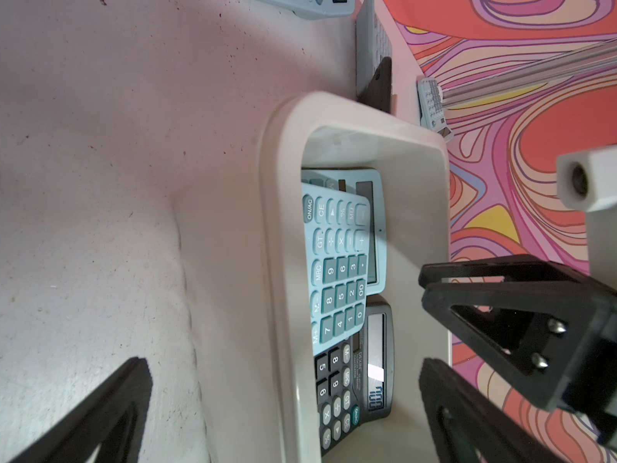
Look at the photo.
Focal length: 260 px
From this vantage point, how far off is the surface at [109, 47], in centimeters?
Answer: 15.9
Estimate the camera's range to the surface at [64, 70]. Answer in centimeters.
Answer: 14.4
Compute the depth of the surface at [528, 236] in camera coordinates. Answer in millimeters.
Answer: 609
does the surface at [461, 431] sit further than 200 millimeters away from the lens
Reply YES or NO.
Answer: NO
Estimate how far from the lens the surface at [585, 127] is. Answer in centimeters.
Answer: 57.2
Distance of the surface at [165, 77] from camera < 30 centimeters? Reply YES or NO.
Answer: YES
